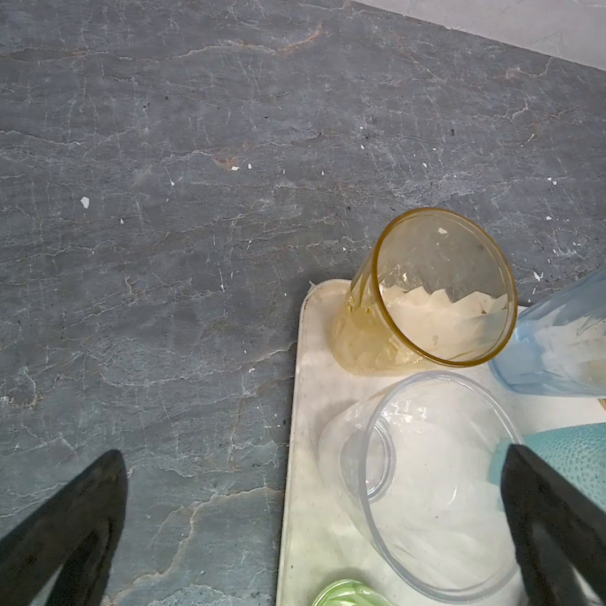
- the pale blue tumbler @ (589, 347) left-right relation to gripper: Right.
- the tray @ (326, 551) side-to-side offset from the gripper axis: Right: 7 millimeters.
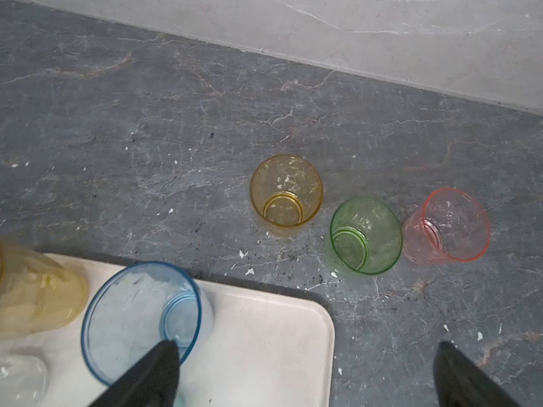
- the beige tray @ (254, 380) left-right relation to gripper: Left.
- the green tumbler side-to-side offset from the gripper axis: Right: 74 millimeters.
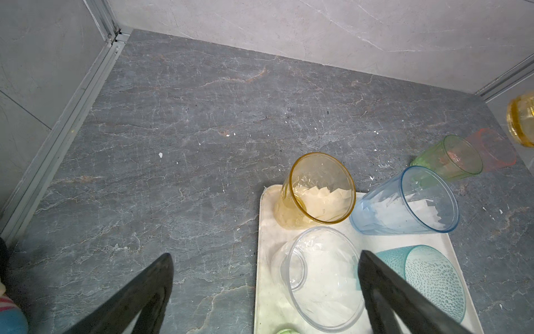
- the tray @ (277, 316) left-right relation to gripper: Right.
- the pale blue tumbler @ (425, 211) side-to-side offset from the gripper axis: Right: 235 millimeters.
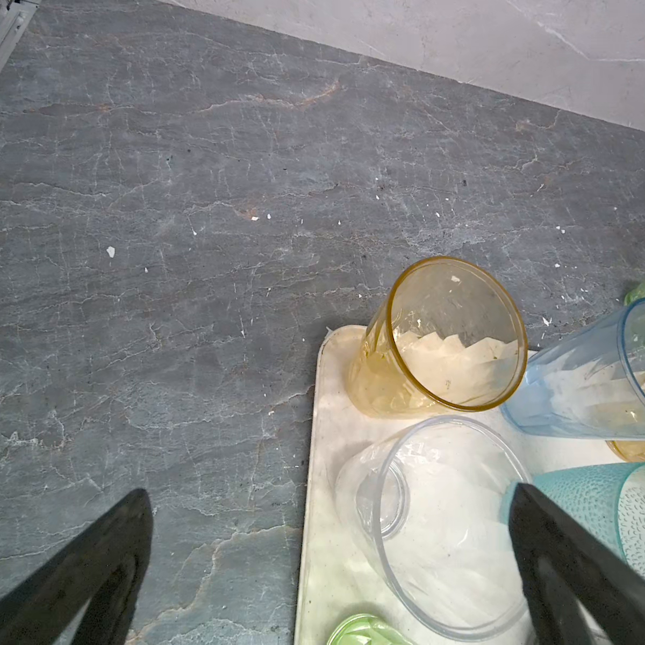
- the pale blue tumbler @ (618, 361) left-right relation to gripper: Right.
- the tray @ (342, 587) side-to-side offset from the gripper axis: Right: 7 millimeters.
